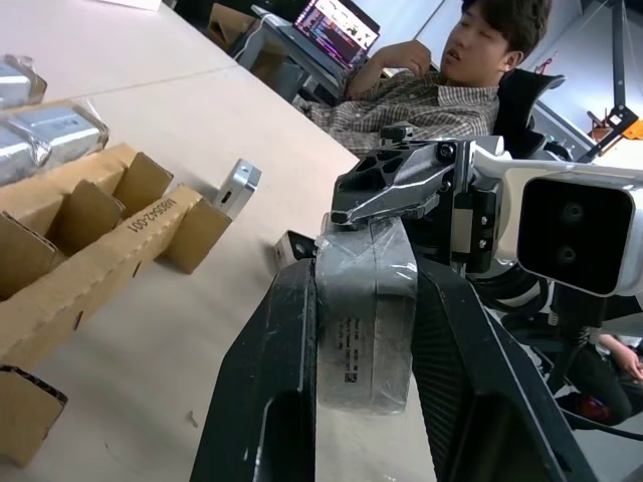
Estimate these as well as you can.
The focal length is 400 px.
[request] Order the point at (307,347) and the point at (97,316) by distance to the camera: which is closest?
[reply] The point at (307,347)
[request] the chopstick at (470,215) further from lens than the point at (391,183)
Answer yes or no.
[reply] I can't find the chopstick in this picture.
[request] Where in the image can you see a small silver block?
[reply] (238,185)
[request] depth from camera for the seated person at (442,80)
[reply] 95.6cm
